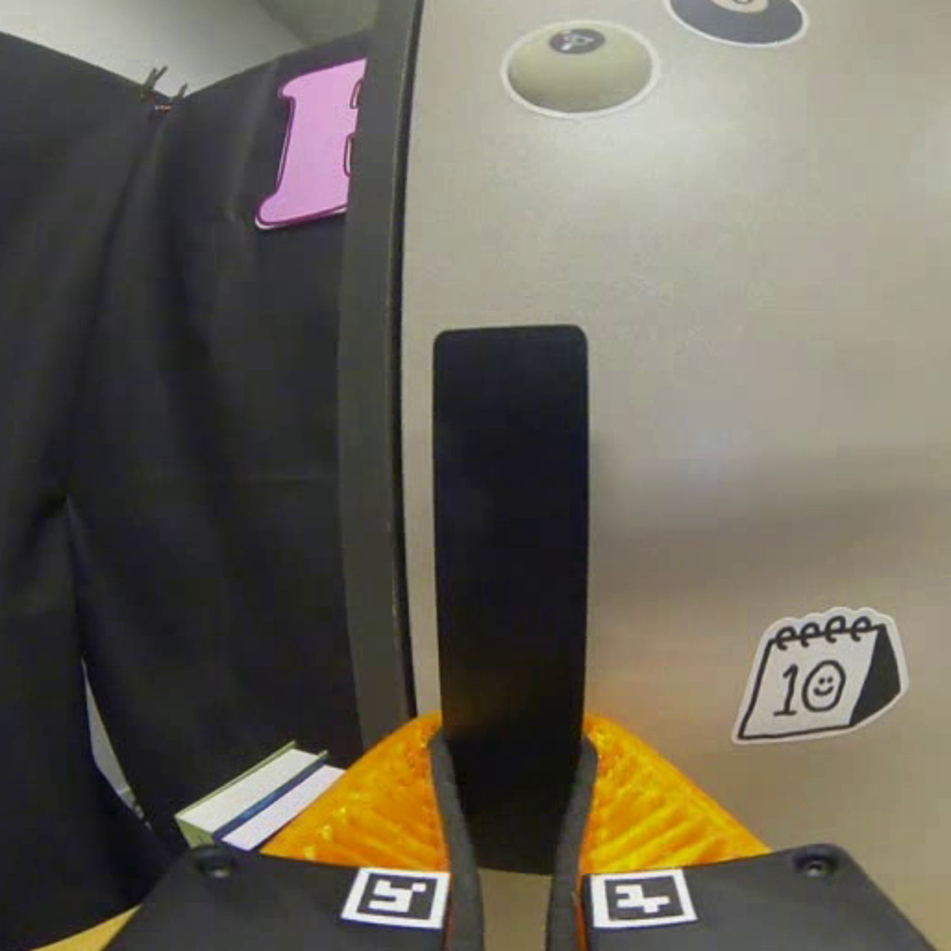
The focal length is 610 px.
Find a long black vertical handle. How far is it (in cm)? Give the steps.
Location: (506, 395)
Endpoints: (437, 600), (585, 600)
Span in the image = 585 − 437 = 148 px
Physical span ≈ 2.8 cm
Distance from the camera = focal length × physical span ÷ span in the image = 610 × 2.8 ÷ 148 = 11.5 cm
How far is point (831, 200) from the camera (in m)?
0.126
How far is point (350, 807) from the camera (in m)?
0.088
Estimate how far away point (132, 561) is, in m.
0.772
